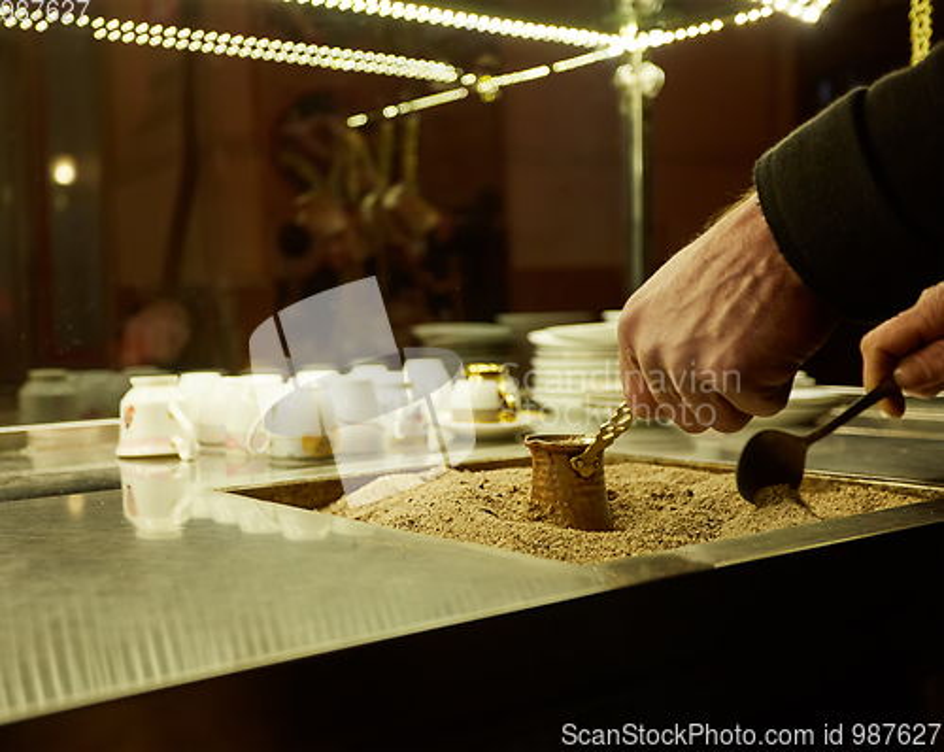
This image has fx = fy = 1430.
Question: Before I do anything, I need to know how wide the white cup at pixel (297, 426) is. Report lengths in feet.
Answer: 0.2 feet

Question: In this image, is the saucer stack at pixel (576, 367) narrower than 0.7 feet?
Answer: yes

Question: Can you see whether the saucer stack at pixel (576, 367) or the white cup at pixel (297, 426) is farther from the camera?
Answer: the saucer stack

